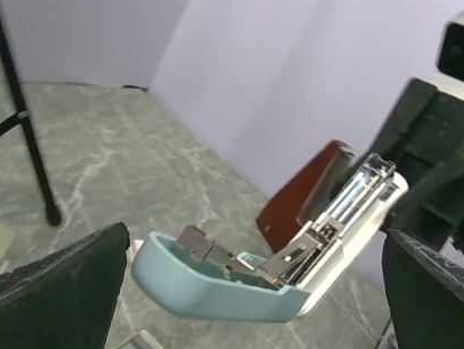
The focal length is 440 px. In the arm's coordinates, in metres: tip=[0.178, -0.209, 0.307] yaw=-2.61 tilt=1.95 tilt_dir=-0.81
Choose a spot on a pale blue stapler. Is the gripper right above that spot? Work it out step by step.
Pale blue stapler: pixel (188, 273)
Going straight down, the gripper lands at: (233, 268)
Gap right in the picture ≈ -0.016 m
Gap up in the picture ≈ -0.019 m
Picture right, in the arm's axes = (cos(yaw), sin(yaw)) = (cos(-2.61), sin(-2.61)) = (-0.862, -0.507)
Picture up, in the arm's axes = (-sin(yaw), cos(yaw)) = (0.507, -0.862)
Move = gap right × picture right + gap up × picture up = -0.016 × (-0.862, -0.507) + (-0.019) × (0.507, -0.862) = (0.004, 0.024) m
Target = tip + move = (0.178, -0.209) + (0.004, 0.024) = (0.182, -0.185) m
Distance to move = √(0.004² + 0.024²) = 0.024 m
Lined up (within 0.02 m)? 0.024 ≥ 0.02, so no
